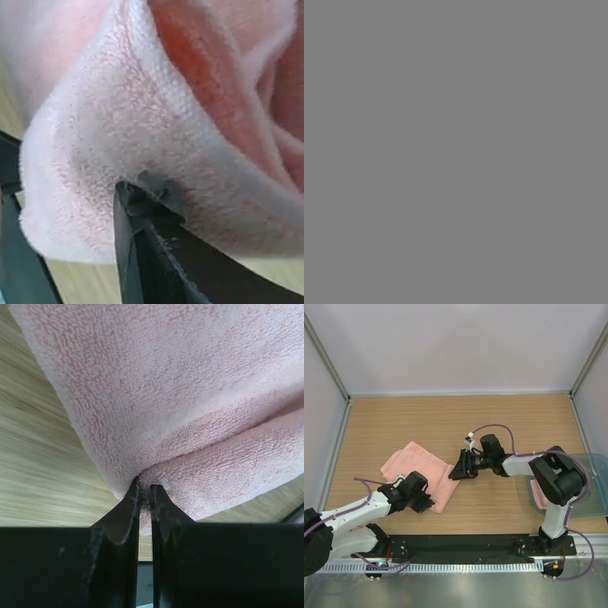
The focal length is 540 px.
Query: what is distance of the spot at (x=231, y=156) to the camera
Roughly is fine. Answer in a sentence.
Result: The z-distance from the camera to the spot at (x=231, y=156) is 122 mm.
Query: Compare the depth of the spot at (x=65, y=116) and the spot at (x=165, y=231); which is closer to the camera? Answer in a sentence.
Result: Between the spot at (x=65, y=116) and the spot at (x=165, y=231), the lens is nearest to the spot at (x=165, y=231).
Query: Going by depth from the camera, is the spot at (x=94, y=53) the nearer one relative to the spot at (x=243, y=6)?
Result: Yep
Query: Depth of the spot at (x=145, y=19) from the viewer? Roughly is fine. Answer in a sentence.
Result: Along the camera's viewing axis, the spot at (x=145, y=19) is 120 mm out.
Query: Could you check if the spot at (x=212, y=83) is closer to the camera than 80 mm?
Result: Nope
